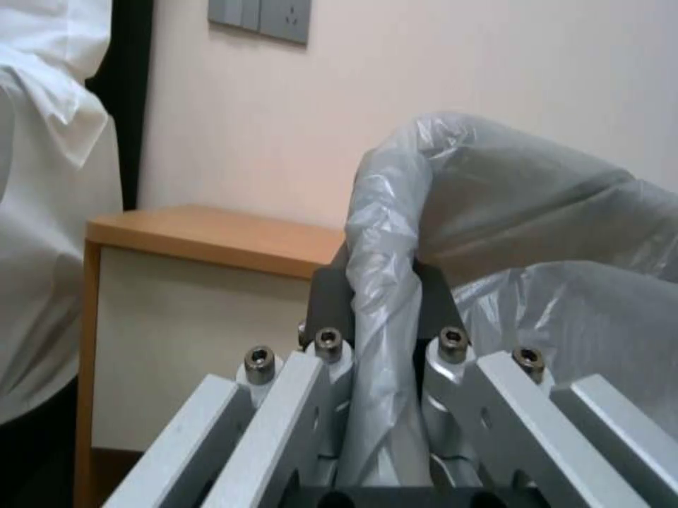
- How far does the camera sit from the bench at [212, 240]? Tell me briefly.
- The bench at [212, 240] sits about 31.0 cm away.
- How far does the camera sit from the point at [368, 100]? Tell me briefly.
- The point at [368, 100] sits about 63.7 cm away.
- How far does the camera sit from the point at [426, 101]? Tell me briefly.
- The point at [426, 101] sits about 65.0 cm away.
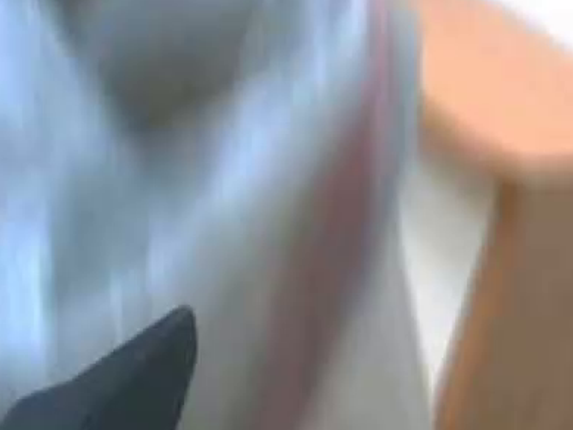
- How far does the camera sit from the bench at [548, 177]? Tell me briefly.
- The bench at [548, 177] sits about 38.8 cm away.
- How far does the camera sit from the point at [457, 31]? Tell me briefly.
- The point at [457, 31] sits about 57.7 cm away.
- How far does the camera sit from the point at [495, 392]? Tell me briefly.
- The point at [495, 392] sits about 44.9 cm away.
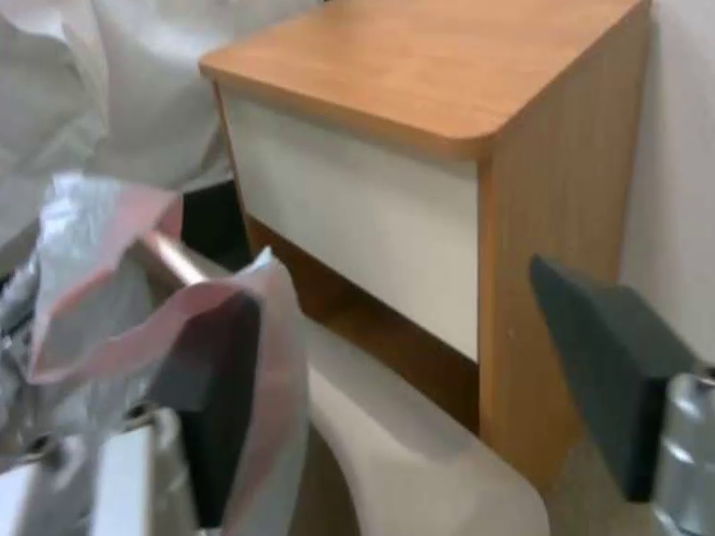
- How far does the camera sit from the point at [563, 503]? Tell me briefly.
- The point at [563, 503] sits about 59.6 cm away.
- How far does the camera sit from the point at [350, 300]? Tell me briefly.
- The point at [350, 300] sits about 80.7 cm away.
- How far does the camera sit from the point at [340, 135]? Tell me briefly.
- The point at [340, 135] sits about 40.4 cm away.
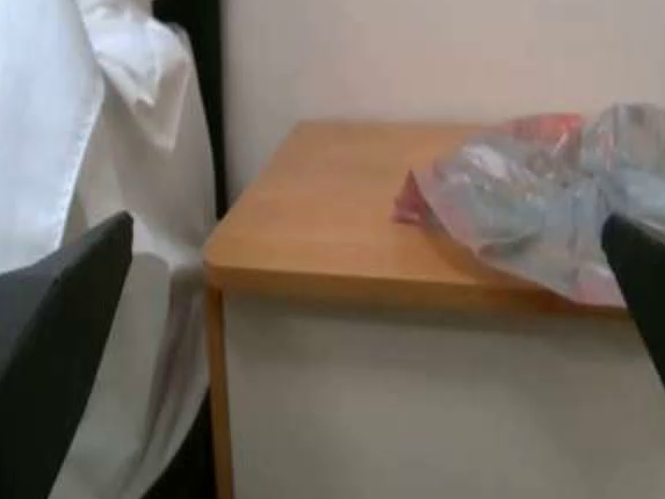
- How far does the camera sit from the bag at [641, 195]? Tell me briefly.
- The bag at [641, 195] sits about 36.4 cm away.
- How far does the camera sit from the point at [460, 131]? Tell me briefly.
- The point at [460, 131] sits about 61.8 cm away.
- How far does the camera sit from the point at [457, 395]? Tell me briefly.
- The point at [457, 395] sits about 37.6 cm away.
